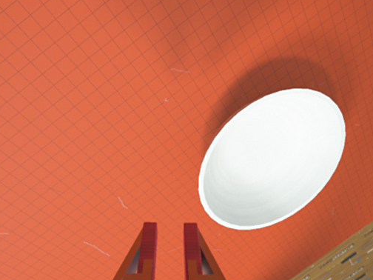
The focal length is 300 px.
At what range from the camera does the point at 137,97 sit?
18.4 cm

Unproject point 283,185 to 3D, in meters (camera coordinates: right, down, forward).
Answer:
(0.079, 0.037, 0.251)

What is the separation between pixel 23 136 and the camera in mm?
171

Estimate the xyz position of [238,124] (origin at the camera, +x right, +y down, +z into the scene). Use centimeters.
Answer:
(3.7, -1.1, 21.7)

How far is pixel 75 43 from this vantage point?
157mm

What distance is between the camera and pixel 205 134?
21.6 centimetres

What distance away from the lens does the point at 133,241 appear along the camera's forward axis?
0.794ft

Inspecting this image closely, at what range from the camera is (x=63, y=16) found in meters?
0.15

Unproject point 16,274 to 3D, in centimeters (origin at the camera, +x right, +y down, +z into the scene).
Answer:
(-12.6, 10.0, 21.8)

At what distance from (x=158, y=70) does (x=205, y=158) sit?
61 mm

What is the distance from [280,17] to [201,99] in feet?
0.23

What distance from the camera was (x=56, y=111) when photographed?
0.561ft

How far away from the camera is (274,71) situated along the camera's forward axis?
8.26 inches

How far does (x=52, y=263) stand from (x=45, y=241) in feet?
0.08

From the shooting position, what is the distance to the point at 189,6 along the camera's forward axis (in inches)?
6.64
